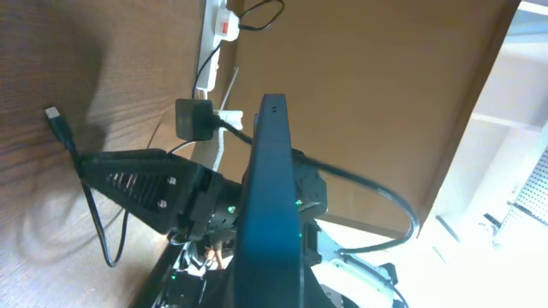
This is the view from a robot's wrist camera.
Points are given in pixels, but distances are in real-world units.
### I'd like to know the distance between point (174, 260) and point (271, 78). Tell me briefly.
Estimated: 24.1 inches.

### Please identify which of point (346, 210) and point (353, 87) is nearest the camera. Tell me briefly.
The closer one is point (353, 87).

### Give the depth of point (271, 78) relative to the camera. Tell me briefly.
35.9 inches, roughly.

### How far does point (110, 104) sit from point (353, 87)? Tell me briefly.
~29.9 inches

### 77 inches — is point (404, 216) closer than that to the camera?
yes

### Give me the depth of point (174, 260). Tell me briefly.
23.0 inches from the camera.

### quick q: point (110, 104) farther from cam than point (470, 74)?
no

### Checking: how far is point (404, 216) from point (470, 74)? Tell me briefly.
Close to 20.4 inches.

